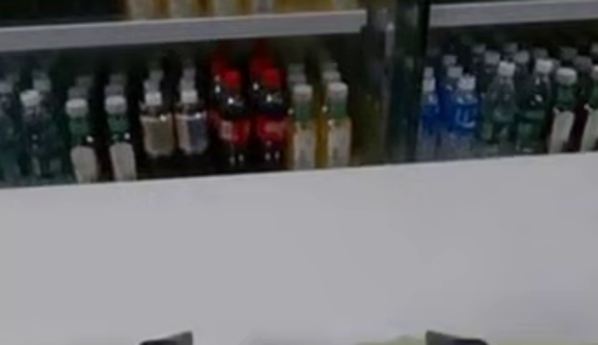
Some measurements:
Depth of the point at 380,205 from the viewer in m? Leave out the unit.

0.369

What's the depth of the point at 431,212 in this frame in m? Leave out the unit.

0.364

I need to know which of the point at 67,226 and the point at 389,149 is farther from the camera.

point at 389,149

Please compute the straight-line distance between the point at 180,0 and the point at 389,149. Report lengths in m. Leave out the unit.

0.469

